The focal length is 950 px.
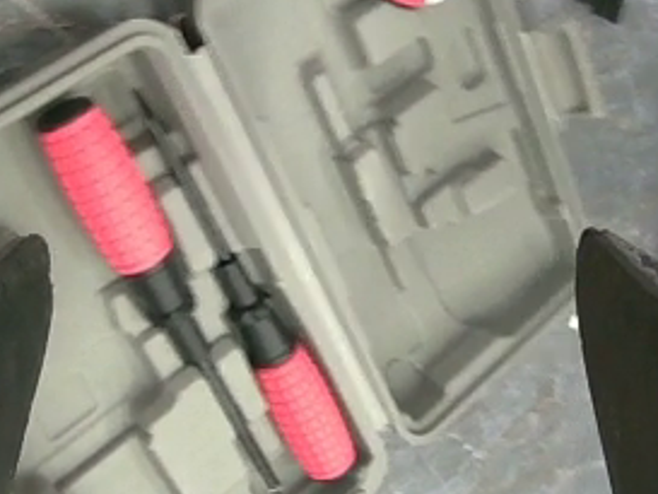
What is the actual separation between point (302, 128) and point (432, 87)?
56mm

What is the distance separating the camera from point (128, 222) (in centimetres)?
28.7

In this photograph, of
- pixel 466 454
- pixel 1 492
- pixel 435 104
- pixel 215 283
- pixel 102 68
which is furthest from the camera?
pixel 466 454

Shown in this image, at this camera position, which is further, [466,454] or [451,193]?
[466,454]

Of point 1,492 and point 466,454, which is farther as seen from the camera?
point 466,454

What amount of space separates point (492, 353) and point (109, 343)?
0.163m

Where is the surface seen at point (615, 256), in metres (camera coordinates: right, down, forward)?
(0.040, 0.001, 0.132)

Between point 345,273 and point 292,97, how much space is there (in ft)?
0.227

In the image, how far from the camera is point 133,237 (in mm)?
290

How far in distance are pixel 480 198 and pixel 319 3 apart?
0.336 feet

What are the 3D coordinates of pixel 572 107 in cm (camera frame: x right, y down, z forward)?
(9.8, -5.7, 37.8)

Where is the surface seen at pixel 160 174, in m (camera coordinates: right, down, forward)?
(-0.054, -0.024, 0.303)

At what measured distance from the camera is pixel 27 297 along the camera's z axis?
0.138 meters

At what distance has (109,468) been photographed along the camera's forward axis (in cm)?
31.9

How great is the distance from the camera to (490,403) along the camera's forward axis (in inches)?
17.09

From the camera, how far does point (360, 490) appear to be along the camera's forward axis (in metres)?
0.366

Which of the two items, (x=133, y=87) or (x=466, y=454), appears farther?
(x=466, y=454)

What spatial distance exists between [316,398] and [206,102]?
115 mm

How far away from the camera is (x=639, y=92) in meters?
0.449

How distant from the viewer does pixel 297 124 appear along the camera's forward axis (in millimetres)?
332

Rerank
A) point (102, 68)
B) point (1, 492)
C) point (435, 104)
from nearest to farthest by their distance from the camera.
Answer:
point (1, 492) < point (102, 68) < point (435, 104)

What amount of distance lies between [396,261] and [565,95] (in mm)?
96

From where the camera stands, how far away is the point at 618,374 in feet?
0.426
